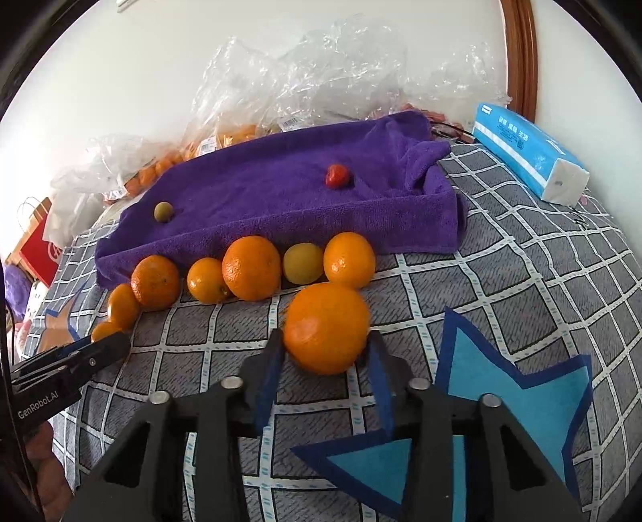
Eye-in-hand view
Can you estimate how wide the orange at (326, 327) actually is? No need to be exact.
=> 4 cm.
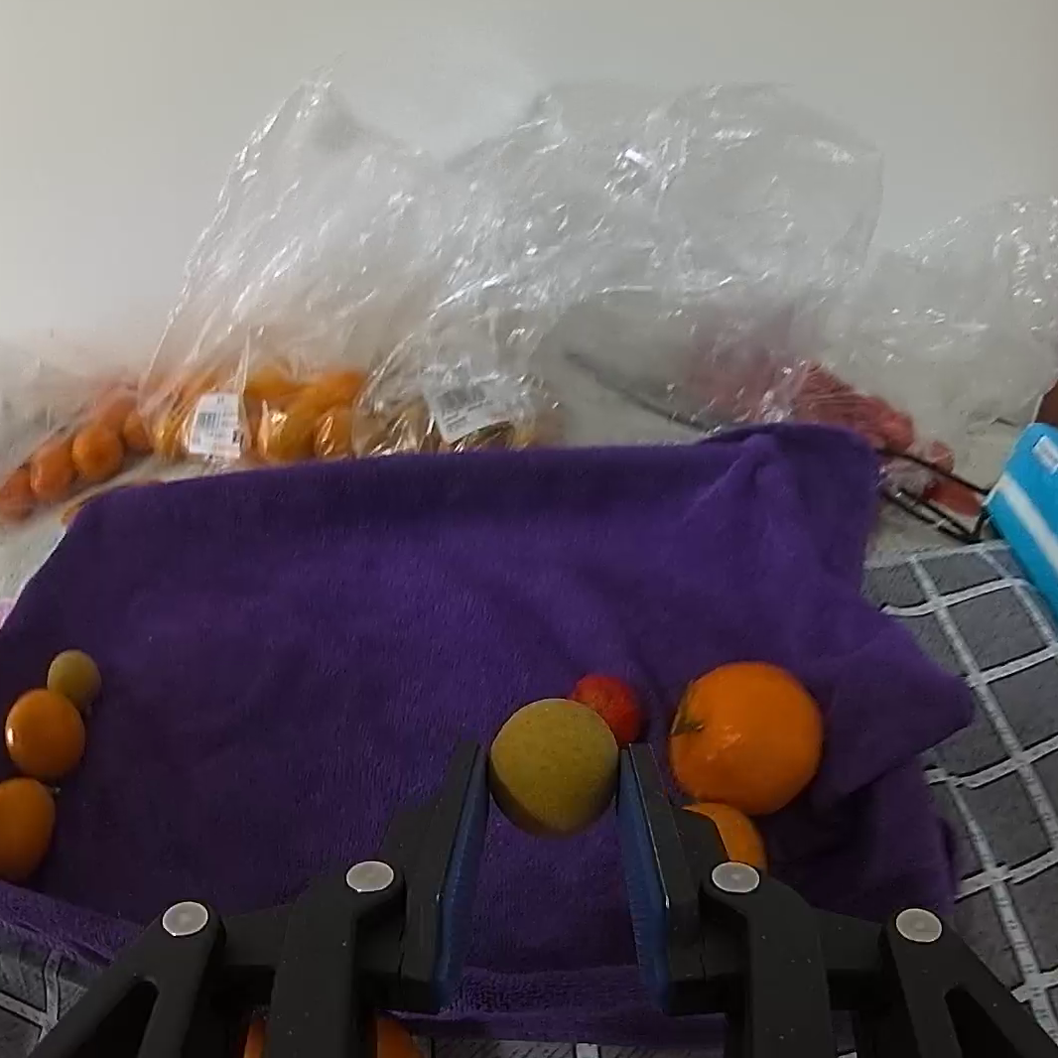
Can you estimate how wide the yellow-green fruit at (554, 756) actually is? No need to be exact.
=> 2 cm.
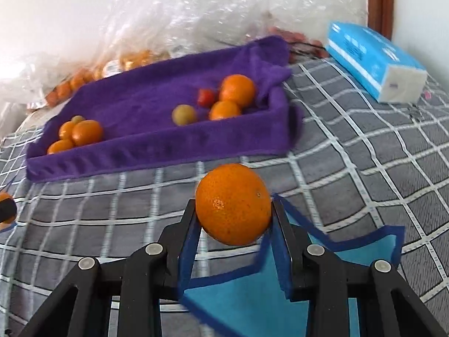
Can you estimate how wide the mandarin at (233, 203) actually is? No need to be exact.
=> 3 cm.
